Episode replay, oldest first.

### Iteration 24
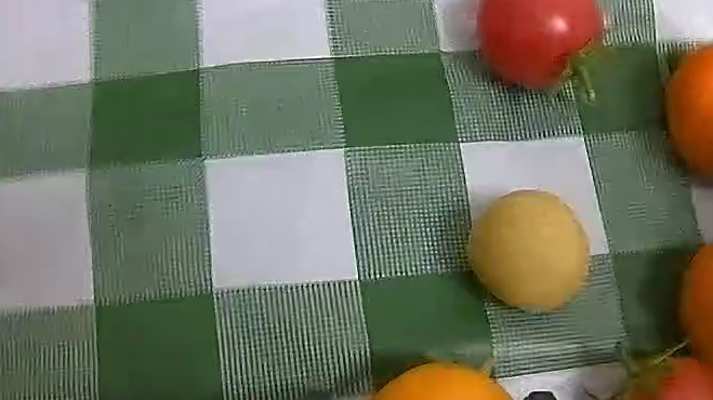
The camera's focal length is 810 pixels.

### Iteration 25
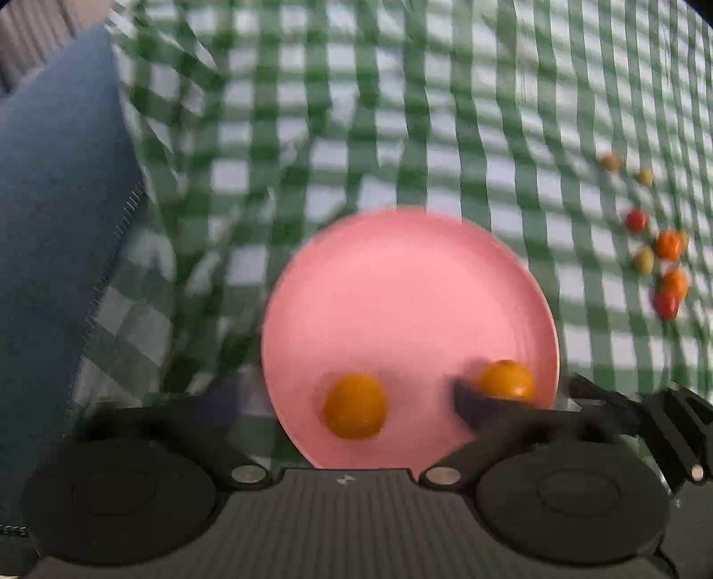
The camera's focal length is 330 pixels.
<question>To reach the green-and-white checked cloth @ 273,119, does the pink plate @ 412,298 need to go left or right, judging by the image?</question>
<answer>left</answer>
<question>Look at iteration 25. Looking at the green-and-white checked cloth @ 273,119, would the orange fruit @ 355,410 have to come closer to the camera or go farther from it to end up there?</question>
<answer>farther</answer>
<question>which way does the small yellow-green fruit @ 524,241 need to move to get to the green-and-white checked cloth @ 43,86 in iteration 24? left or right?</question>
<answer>left</answer>
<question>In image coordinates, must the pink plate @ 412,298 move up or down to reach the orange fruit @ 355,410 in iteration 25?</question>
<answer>down</answer>
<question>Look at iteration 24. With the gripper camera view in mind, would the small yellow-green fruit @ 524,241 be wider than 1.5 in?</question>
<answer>No</answer>
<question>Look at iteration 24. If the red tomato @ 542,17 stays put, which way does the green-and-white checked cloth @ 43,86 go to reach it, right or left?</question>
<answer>right</answer>
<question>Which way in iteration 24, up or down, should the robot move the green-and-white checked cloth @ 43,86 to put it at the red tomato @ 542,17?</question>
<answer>up</answer>
